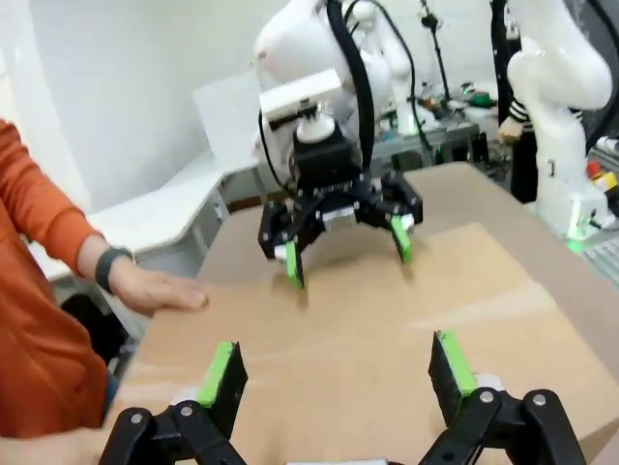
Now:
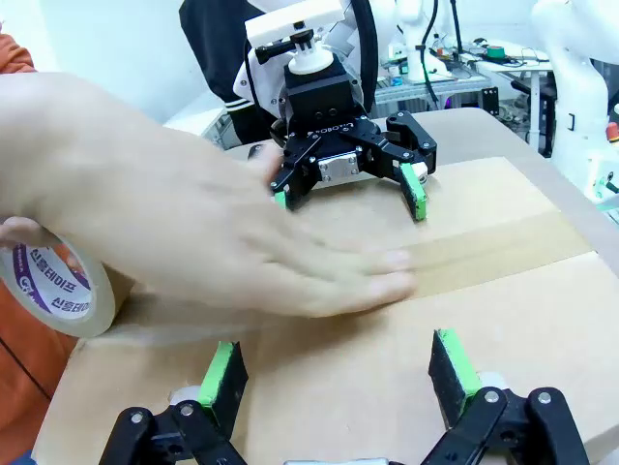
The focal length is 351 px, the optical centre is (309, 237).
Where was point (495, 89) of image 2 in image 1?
[483, 135]
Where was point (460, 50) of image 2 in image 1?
[448, 98]
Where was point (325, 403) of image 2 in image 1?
[332, 439]
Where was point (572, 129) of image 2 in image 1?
[552, 175]
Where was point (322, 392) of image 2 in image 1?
[329, 432]
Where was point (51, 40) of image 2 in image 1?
[55, 100]
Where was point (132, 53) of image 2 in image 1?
[133, 114]
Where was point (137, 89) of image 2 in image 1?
[139, 150]
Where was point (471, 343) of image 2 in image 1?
hidden
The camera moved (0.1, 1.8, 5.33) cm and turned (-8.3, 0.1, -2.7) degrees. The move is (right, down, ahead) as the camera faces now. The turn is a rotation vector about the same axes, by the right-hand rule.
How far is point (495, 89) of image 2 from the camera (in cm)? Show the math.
Same point in image 1: (483, 135)
Lens distortion: too large to triangulate
Depth by eye ≈ 139.5 cm
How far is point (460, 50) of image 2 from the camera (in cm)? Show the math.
Same point in image 1: (448, 98)
Lens distortion: too large to triangulate
Depth by eye ≈ 164.9 cm
